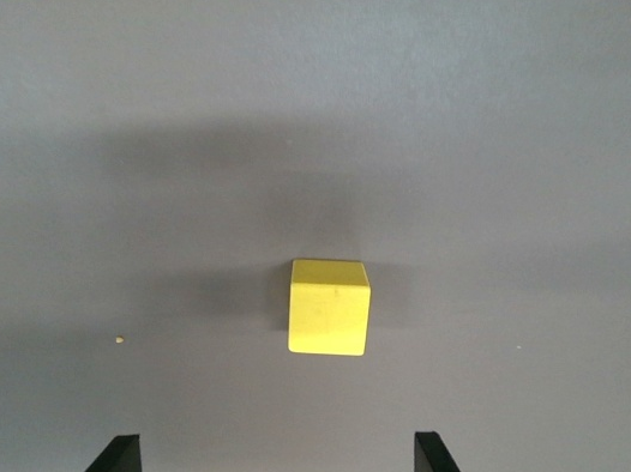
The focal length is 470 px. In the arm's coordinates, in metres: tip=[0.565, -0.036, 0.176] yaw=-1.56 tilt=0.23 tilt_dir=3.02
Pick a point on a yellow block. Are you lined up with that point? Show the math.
Yellow block: at (328, 289)
Going straight down, the gripper lands at: (294, 302)
Offset right in the image ≈ 0.020 m
Offset up in the image ≈ 0.009 m
Image right, in the arm's axes = (cos(yaw), sin(yaw)) = (cos(-1.56), sin(-1.56)) = (0.011, -1.000)
Image up, in the arm's axes = (-sin(yaw), cos(yaw)) = (1.000, 0.011)
Move = offset right × image right + offset up × image up = 0.020 × (0.011, -1.000) + 0.009 × (1.000, 0.011) = (0.009, -0.020) m
Goal = tip + move = (0.565, -0.036) + (0.009, -0.020) = (0.574, -0.056) m
Distance to move = √(0.009² + (-0.020)²) = 0.022 m
Lined up (within 0.02 m)? 0.022 ≥ 0.02, so no
